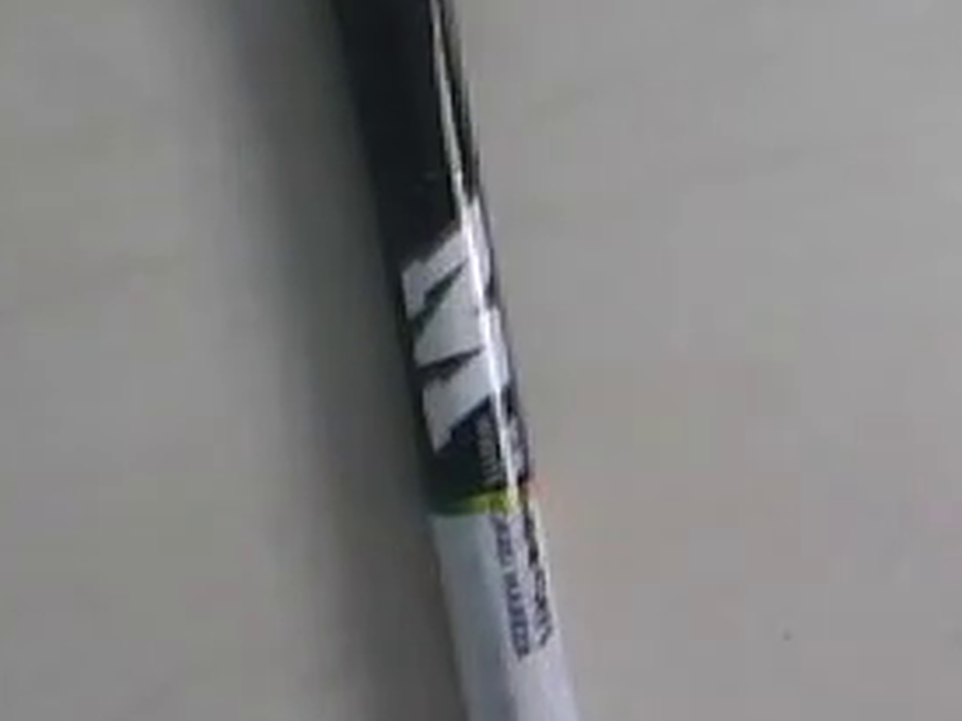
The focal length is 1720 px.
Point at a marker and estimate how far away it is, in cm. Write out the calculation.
Pixel: (463, 467)
Edge pixels: (425, 463), (528, 444)
Span in the image = √((528 - 425)² + (463 - 444)²) = 105 px
Real span ≈ 1.4 cm
Distance = focal length · real span / span in the image = 1720 · 1.4 / 105 = 22.9 cm
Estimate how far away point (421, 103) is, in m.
0.221
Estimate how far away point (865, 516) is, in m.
0.259
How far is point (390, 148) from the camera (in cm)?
22.2
